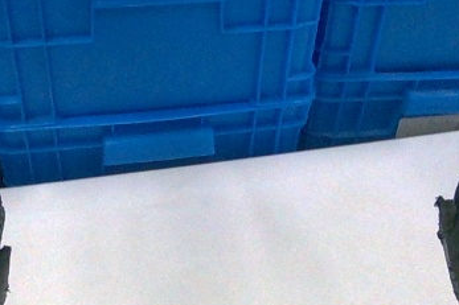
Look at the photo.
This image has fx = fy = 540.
To bring the tool in line with the large blue crate at x=82, y=147, nudge it left.
The axial distance from the jaws to the large blue crate at x=82, y=147 is 12.4 in.
